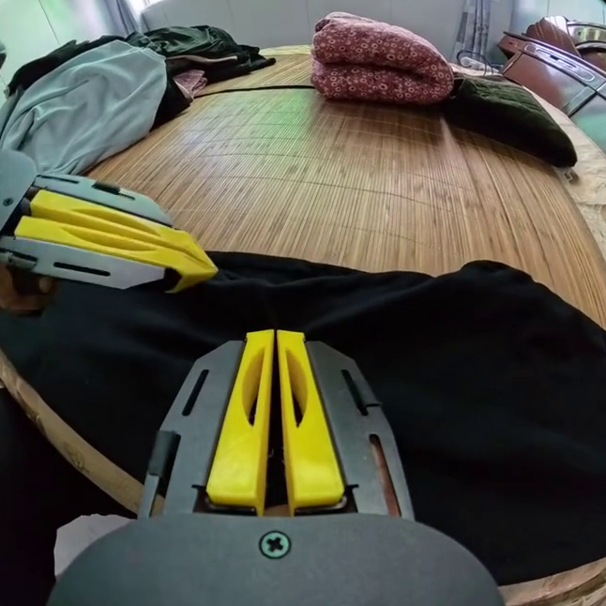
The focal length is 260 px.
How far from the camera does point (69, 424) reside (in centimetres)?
16.5

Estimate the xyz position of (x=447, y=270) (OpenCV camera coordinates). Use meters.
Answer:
(0.151, -0.038, 0.253)

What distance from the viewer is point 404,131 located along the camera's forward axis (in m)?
0.438

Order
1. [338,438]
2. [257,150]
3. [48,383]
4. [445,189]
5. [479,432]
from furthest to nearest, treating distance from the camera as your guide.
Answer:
[257,150] > [445,189] > [48,383] > [479,432] > [338,438]

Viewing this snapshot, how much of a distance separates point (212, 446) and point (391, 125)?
1.947 ft

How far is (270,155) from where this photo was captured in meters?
0.389

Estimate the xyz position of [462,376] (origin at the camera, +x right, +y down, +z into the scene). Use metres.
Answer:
(0.125, 0.052, 0.178)

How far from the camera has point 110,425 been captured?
0.162 m

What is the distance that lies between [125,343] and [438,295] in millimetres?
282

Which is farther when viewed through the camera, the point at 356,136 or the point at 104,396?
the point at 356,136

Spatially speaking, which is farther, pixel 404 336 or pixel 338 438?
pixel 404 336

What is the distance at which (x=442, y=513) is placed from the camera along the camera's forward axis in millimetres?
125

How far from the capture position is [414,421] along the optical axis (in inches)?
6.34

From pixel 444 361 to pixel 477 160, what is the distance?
16.82 inches

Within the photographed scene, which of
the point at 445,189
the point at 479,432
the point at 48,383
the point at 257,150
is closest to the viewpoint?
the point at 479,432

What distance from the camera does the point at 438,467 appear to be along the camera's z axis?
0.467 feet

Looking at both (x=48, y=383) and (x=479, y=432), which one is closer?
(x=479, y=432)

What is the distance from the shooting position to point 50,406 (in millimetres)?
174

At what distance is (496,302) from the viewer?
0.658ft

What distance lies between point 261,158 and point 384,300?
1.046ft

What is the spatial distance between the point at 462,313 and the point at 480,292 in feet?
0.098

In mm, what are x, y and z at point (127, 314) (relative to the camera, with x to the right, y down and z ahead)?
(-174, 6, 224)

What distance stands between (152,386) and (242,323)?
3.61 inches
